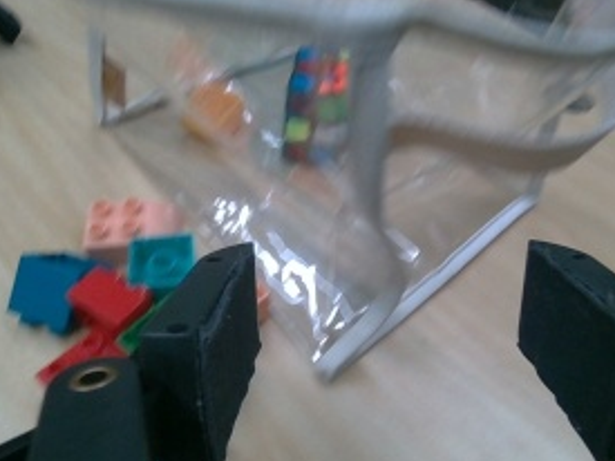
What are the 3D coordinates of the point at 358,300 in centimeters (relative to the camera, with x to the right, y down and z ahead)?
(2.9, 3.9, 26.9)

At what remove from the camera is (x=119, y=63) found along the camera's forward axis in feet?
1.01

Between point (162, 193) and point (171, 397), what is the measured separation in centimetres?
26.0

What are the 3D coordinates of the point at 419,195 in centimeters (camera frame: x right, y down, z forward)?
(7.6, -2.3, 32.5)

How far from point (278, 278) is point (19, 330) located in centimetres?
13.0

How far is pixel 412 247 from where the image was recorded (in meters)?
0.30

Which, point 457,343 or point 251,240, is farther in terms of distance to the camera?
point 251,240

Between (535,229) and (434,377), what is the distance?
13.5cm

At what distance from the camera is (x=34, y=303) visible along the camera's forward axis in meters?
0.24

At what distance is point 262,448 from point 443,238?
165 mm

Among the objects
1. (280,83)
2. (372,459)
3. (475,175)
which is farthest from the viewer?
(280,83)

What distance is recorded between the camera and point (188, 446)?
69 millimetres

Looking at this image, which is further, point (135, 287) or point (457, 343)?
point (457, 343)

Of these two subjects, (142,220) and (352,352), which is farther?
(142,220)

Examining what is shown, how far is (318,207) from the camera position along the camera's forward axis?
31.4 cm

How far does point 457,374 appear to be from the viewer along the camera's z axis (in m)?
0.24

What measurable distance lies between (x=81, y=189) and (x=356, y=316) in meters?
0.19

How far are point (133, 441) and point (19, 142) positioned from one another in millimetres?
340

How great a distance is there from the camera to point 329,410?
0.750 feet

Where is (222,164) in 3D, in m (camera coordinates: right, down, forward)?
(-0.056, -0.044, 0.334)

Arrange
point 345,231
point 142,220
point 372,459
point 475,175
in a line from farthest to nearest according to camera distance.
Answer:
point 475,175 > point 345,231 > point 142,220 > point 372,459

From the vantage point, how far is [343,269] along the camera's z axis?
0.927ft

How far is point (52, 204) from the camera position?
0.30 metres
